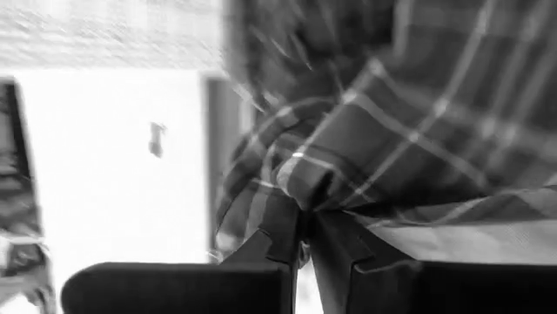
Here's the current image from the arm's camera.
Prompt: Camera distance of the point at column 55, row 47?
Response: ~14.6 cm

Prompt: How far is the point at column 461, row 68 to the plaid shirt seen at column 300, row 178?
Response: ~8.2 cm

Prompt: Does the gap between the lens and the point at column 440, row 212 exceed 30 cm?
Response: nope

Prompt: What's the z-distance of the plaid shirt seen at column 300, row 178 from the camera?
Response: ~10.6 cm

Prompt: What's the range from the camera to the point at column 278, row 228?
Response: ~7.4 cm

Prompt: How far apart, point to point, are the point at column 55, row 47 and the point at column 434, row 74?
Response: ~18.7 cm

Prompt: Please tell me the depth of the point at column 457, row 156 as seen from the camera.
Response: ~11.6 cm

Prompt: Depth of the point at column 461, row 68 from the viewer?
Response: ~11.6 cm

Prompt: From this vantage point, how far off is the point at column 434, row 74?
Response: ~11.8 cm

